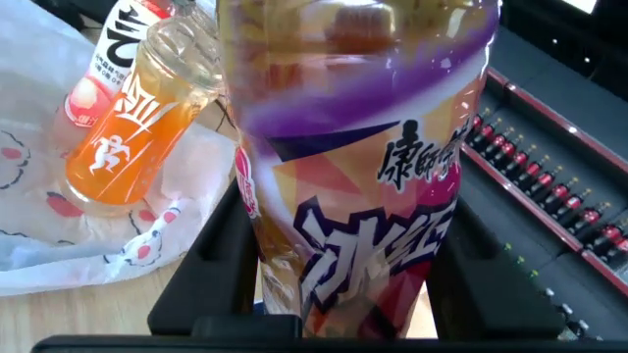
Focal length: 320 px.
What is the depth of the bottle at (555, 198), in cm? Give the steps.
True size: about 20.7 cm
Opposite edges: (545, 209), (574, 178)
Apparent size = sqrt((574 - 545)^2 + (209 - 178)^2) = 42 px
Depth = focal length * true size / apparent size = 320 * 20.7 / 42 = 157.7 cm
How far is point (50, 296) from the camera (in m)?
0.22
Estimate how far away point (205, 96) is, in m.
0.26
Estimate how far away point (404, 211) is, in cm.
7.1
